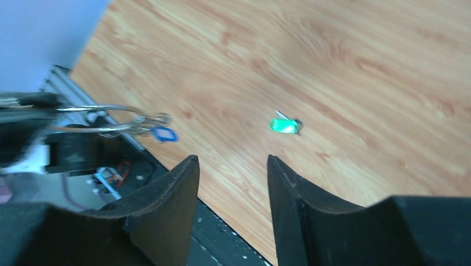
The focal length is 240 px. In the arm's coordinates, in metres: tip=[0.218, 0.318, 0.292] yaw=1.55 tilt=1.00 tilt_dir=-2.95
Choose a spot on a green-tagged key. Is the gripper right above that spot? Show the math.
Green-tagged key: pixel (284, 126)
Where the gripper would land: (282, 155)
Gap right in the image ~ 0.006 m
Gap up in the image ~ 0.050 m
Image right, in the arm's axes = (cos(yaw), sin(yaw)) = (cos(1.55), sin(1.55)) = (0.021, 1.000)
Image up, in the arm's axes = (-sin(yaw), cos(yaw)) = (-1.000, 0.021)
Move = gap right * image right + gap up * image up = 0.006 * (0.021, 1.000) + 0.050 * (-1.000, 0.021) = (-0.050, 0.007) m
Goal = tip + move = (0.218, 0.318) + (-0.050, 0.007) = (0.168, 0.325) m
Length of the move = sqrt((-0.050)**2 + 0.007**2) = 0.050 m
Lined up (within 0.02 m)? 0.050 >= 0.02, so no
